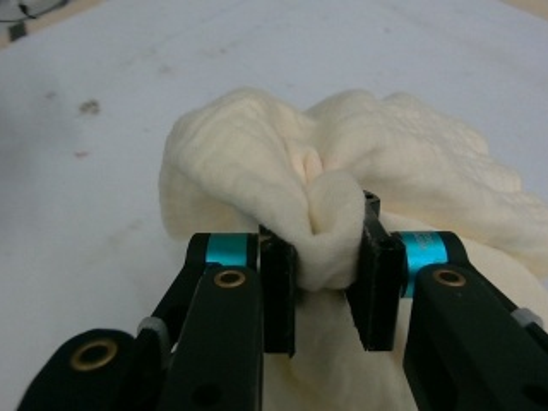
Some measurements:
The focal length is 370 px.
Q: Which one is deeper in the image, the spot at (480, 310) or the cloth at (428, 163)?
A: the cloth at (428, 163)
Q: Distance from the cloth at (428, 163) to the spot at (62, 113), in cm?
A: 31.7 centimetres
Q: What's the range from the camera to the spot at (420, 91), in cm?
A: 26.9 centimetres
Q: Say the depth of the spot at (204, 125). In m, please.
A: 0.113 metres
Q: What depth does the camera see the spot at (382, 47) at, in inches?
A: 12.0 inches
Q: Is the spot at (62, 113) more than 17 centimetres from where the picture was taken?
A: yes
